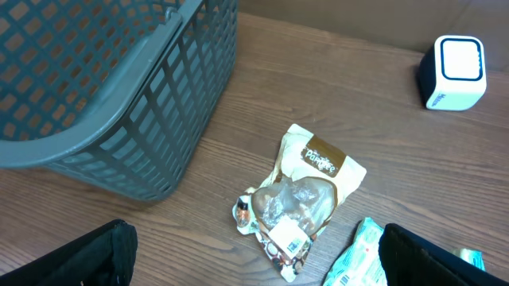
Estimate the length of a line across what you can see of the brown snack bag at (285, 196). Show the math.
Actual size ≈ 12.2 cm
Opposite edges: (263, 181), (326, 224)
Size in the image = √((326 − 263)² + (224 − 181)²) = 76 px
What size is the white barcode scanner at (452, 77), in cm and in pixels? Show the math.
Actual size ≈ 14.0 cm
Opposite edges: (452, 36), (452, 110)
Size in the image = 110 − 36 = 74 px
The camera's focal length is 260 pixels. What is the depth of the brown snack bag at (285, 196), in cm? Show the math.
Distance = focal length × actual size ÷ size in the image = 260 × 12.2 ÷ 76 = 41.7 cm
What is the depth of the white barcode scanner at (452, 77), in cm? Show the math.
Distance = focal length × actual size ÷ size in the image = 260 × 14.0 ÷ 74 = 49.2 cm
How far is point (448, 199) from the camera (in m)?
0.431
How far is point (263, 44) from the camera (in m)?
0.617
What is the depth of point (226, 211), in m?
0.428
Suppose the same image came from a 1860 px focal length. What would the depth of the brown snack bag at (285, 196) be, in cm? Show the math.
Distance = focal length × actual size ÷ size in the image = 1860 × 12.2 ÷ 76 = 298.6 cm
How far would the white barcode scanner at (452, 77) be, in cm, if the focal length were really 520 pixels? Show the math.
Distance = focal length × actual size ÷ size in the image = 520 × 14.0 ÷ 74 = 98.4 cm
